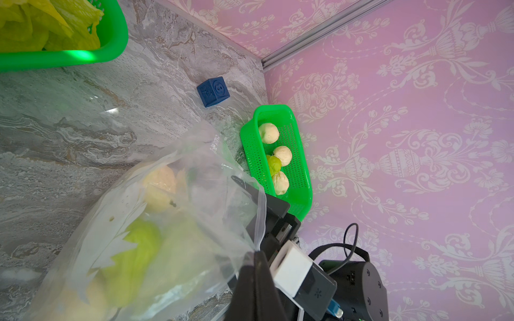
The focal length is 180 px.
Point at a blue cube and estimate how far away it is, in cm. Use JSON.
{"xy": [213, 90], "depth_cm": 45.3}
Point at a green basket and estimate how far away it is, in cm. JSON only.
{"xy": [284, 124], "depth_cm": 70.5}
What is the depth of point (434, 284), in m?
0.526
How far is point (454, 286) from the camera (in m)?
0.501
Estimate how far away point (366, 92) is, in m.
0.599
